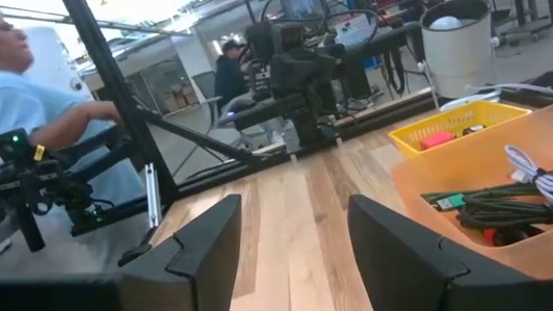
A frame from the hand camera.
The spot at [103, 256] to the spot at [459, 22], how far in centimeters? Tell me briefly. Answer: It's about 79.6 cm.
Okay, the spot at [103, 256] versus the spot at [475, 165]: which one's closer to the camera? Tell me briefly. Answer: The nearer one is the spot at [475, 165].
What's the camera depth reading for the spot at [2, 145] in centimeters? Tell me briefly. Answer: Estimated at 70.0 cm.
closer one? the spot at [502, 217] / the spot at [326, 300]
Tell me briefly. Answer: I'd say the spot at [502, 217].
How far back from the lens is the spot at [14, 1] in centimeters? Tell me briefly. Answer: The spot at [14, 1] sits about 316.6 cm away.
If I drew a straight line from the spot at [2, 145] to the spot at [502, 217], how long would it be in centimeters? Tell me briefly. Answer: That's roughly 88.2 cm.
What is the true 3D distance from the spot at [326, 300] to the spot at [475, 165] in centimeters? Tell me briefly. Answer: Around 24.7 cm, point to point.
Given 40 cm, is the spot at [459, 22] nearer the camera than that? Answer: No.
